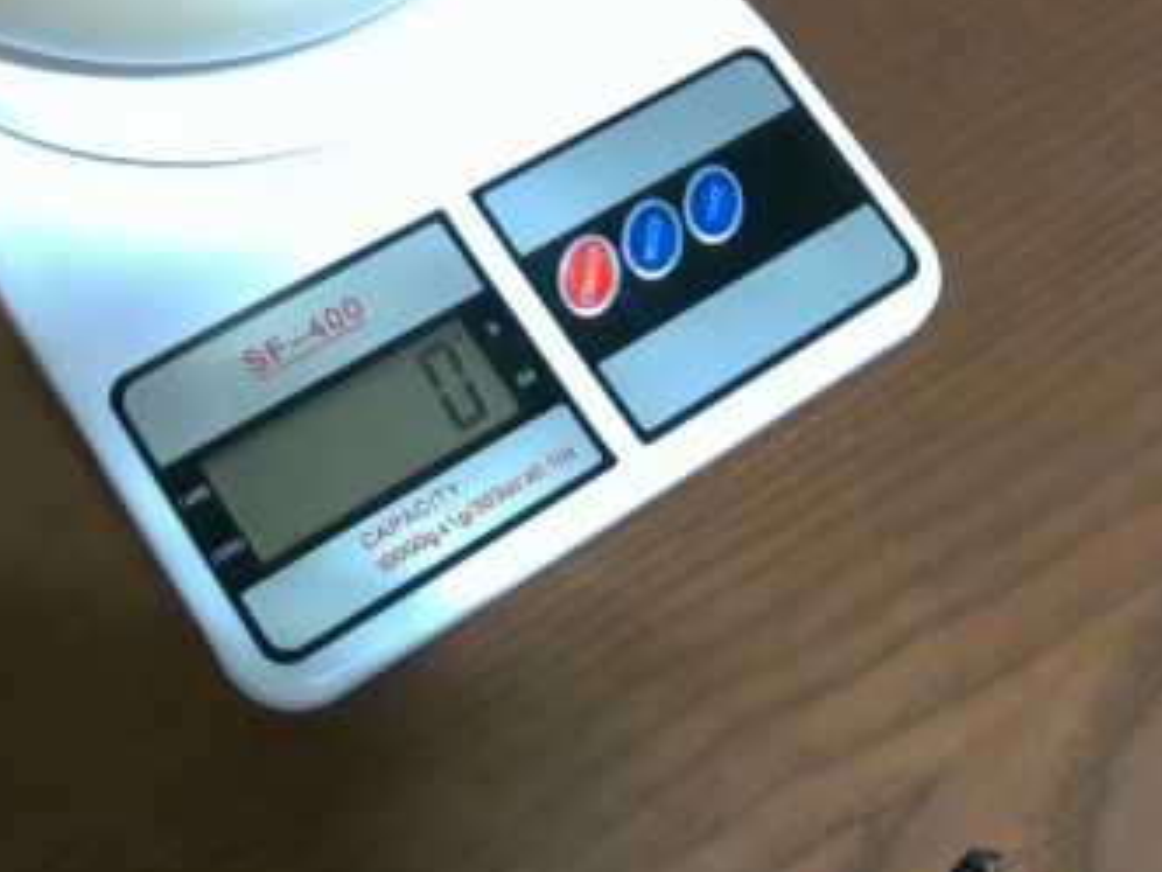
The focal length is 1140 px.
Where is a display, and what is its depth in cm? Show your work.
Location: (386, 421)
Opposite edges: (232, 513), (488, 362)
Span in pixels = √((488 - 232)² + (513 - 362)²) = 297 px
Physical span ≈ 5.0 cm
Depth = focal length × physical span / span in pixels = 1140 × 5.0 / 297 = 19.2 cm
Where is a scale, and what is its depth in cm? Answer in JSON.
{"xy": [432, 267], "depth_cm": 19.7}
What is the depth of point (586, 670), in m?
0.196
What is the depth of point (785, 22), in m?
0.247
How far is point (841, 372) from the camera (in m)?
0.202
